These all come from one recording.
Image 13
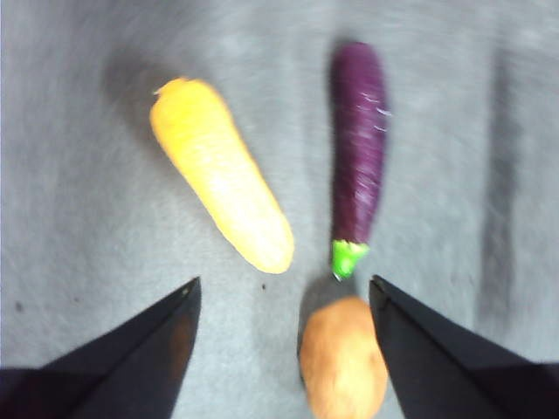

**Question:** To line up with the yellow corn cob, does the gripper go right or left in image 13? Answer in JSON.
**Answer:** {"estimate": "left"}

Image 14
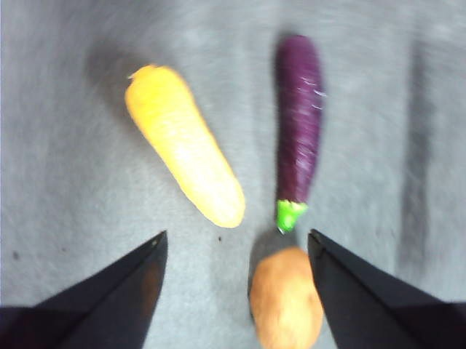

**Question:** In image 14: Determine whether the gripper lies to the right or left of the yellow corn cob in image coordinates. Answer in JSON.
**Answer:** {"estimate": "right"}

